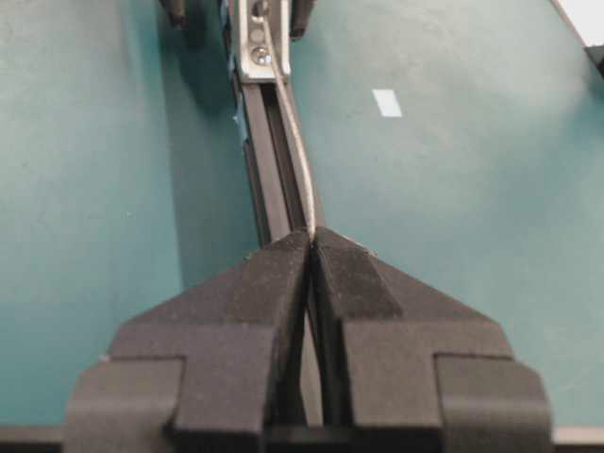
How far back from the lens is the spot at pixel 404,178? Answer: 264 mm
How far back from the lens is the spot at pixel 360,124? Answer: 278 mm
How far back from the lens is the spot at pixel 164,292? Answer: 211 mm
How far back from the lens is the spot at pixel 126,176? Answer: 239 mm
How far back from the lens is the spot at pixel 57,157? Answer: 238 mm
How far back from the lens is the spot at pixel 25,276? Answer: 209 mm
